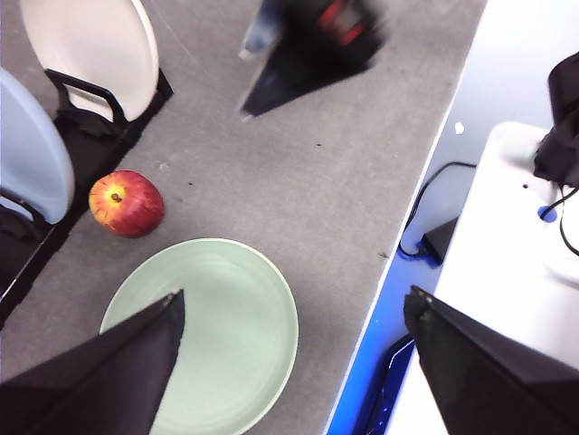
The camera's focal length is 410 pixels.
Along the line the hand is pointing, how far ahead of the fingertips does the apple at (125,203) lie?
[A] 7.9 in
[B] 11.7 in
[B]
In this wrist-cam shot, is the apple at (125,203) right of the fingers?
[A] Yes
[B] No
[B]
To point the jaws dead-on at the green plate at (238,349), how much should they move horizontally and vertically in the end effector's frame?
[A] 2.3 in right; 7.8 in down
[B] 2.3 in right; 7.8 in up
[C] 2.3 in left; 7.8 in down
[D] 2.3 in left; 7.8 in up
[C]
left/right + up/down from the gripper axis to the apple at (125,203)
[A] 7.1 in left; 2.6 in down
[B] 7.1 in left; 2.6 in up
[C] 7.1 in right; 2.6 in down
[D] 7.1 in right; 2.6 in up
[A]
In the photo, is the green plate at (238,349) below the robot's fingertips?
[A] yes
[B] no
[A]
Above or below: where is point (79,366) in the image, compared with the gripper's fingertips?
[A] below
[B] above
[A]
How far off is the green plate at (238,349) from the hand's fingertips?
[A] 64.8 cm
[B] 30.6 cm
[B]
